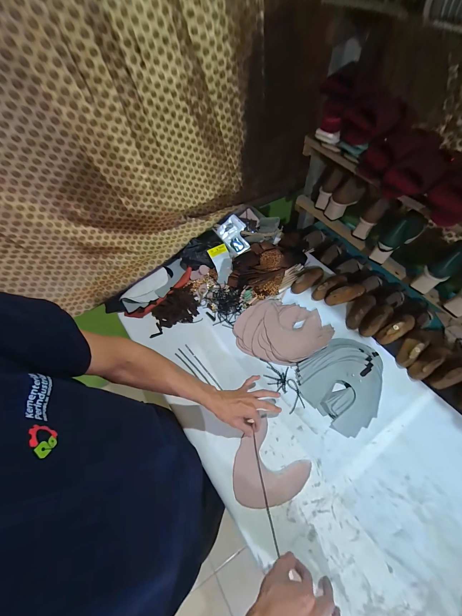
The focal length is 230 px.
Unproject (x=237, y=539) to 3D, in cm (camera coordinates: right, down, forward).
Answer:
(2.9, 109.0, 108.5)

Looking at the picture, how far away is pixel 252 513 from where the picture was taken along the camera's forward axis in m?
0.51

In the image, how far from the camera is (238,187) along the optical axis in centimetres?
89.1

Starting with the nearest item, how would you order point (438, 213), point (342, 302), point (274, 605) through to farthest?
point (274, 605) < point (438, 213) < point (342, 302)

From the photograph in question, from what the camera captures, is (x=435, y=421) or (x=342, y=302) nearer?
(x=435, y=421)

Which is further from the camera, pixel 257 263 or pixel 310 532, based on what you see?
pixel 257 263

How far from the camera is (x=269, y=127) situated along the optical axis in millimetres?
765

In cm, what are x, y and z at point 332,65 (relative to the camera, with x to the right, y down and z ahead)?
(27.2, -64.9, 61.9)

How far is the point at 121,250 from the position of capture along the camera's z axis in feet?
2.71

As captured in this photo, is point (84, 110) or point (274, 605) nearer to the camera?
point (274, 605)

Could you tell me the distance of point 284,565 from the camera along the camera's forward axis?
422 millimetres

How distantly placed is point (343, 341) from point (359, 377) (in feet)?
0.35

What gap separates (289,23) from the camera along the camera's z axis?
22.98 inches

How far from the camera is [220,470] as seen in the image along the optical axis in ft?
1.80

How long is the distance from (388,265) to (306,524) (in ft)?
2.27

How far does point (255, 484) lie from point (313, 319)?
465 mm

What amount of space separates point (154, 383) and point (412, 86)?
1107 millimetres

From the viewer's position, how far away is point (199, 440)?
1.900 feet

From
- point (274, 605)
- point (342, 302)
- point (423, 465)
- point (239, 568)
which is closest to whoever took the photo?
point (274, 605)

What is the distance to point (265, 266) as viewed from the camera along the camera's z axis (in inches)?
30.02

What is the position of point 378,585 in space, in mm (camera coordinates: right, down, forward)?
(284, 533, 444)

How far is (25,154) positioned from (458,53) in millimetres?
1088

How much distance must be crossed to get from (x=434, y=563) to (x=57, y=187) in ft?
3.89
